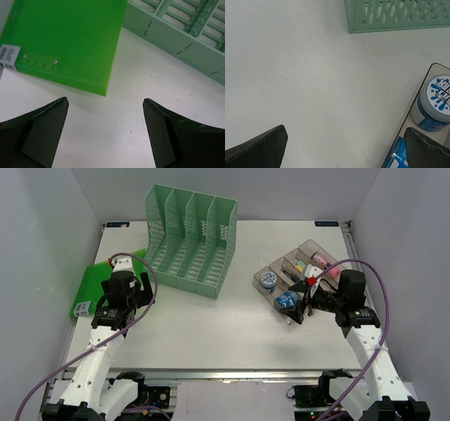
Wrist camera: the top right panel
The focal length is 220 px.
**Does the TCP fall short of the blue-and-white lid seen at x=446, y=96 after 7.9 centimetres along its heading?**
yes

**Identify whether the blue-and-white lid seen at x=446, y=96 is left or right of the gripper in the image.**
right

